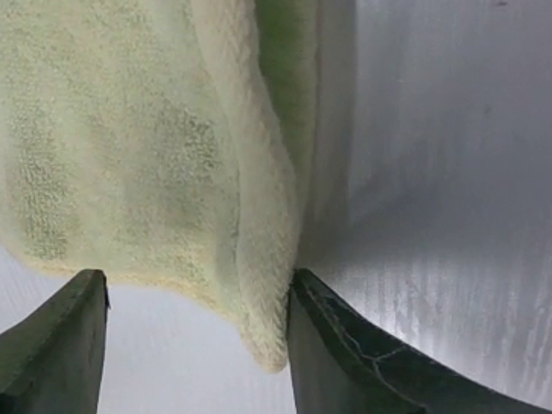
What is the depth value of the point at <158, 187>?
15.9 centimeters
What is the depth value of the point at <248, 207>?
14.0 centimeters
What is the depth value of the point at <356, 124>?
12.5 centimeters
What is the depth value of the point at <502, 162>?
11.4 centimeters
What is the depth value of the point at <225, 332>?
19.3 centimeters
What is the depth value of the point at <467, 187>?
12.0 centimeters
